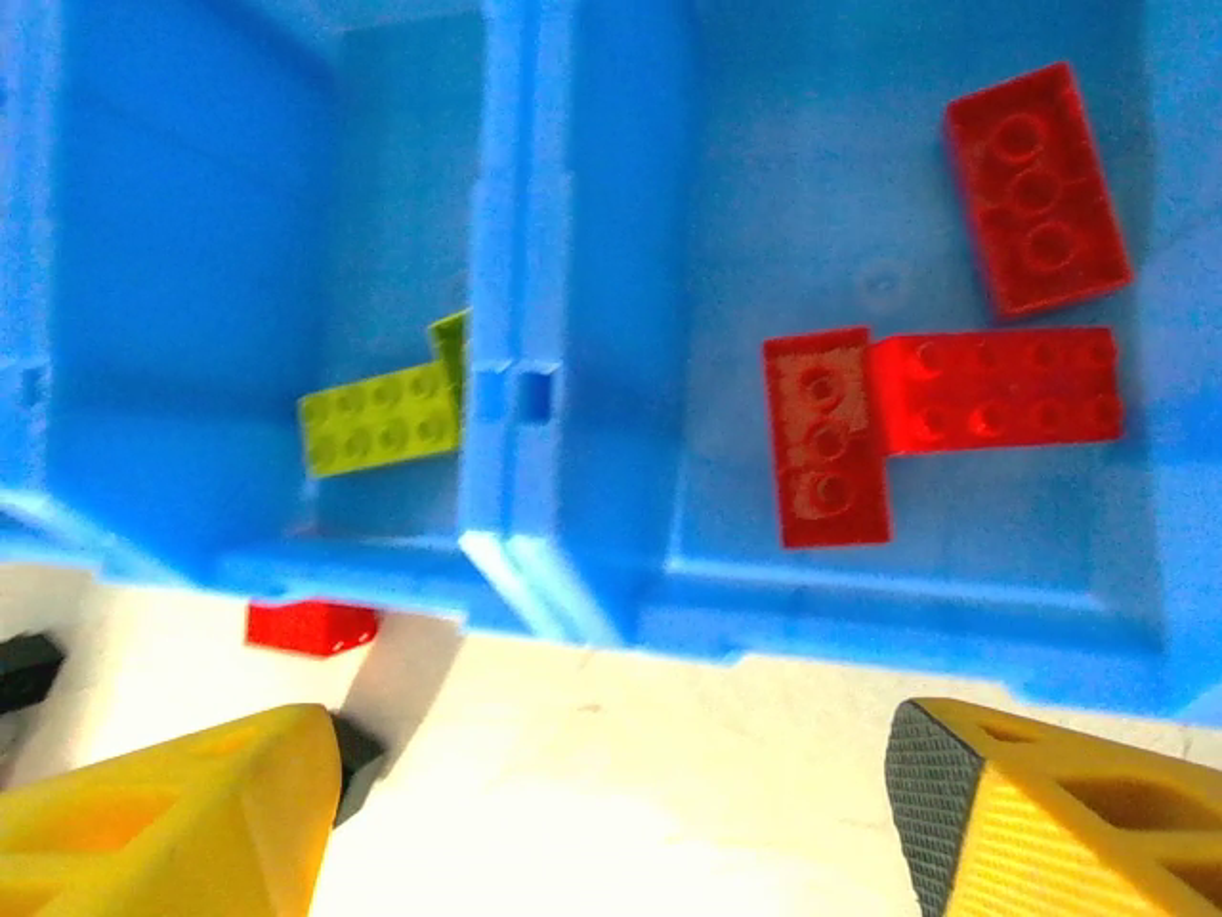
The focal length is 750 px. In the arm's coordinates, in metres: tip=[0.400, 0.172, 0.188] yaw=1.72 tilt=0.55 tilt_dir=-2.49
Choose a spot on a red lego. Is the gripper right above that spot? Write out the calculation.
Red lego: pixel (1051, 243)
Where the gripper would land: (744, 586)
Gap right in the picture ≈ 0.086 m
Gap up in the picture ≈ 0.097 m
Picture right, in the arm's axes = (cos(yaw), sin(yaw)) = (cos(1.72), sin(1.72)) = (-0.149, 0.989)
Picture up, in the arm's axes = (-sin(yaw), cos(yaw)) = (-0.989, -0.149)
Move = gap right × picture right + gap up × picture up = 0.086 × (-0.149, 0.989) + 0.097 × (-0.989, -0.149) = (-0.109, 0.071) m
New position = tip + move = (0.400, 0.172) + (-0.109, 0.071) = (0.291, 0.243) m
Distance to move = √((-0.109)² + 0.071²) = 0.130 m
Lined up (within 0.02 m)? 0.130 ≥ 0.02, so no
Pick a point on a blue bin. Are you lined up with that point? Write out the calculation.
Blue bin: pixel (739, 186)
Where the gripper would land: (744, 586)
Gap right in the picture ≈ -0.003 m
Gap up in the picture ≈ 0.132 m
Picture right, in the arm's axes = (cos(yaw), sin(yaw)) = (cos(1.72), sin(1.72)) = (-0.149, 0.989)
Picture up, in the arm's axes = (-sin(yaw), cos(yaw)) = (-0.989, -0.149)
Move = gap right × picture right + gap up × picture up = -0.003 × (-0.149, 0.989) + 0.132 × (-0.989, -0.149) = (-0.130, -0.023) m
New position = tip + move = (0.400, 0.172) + (-0.130, -0.023) = (0.270, 0.149) m
Distance to move = √((-0.130)² + (-0.023)²) = 0.132 m
Lined up (within 0.02 m)? 0.132 ≥ 0.02, so no
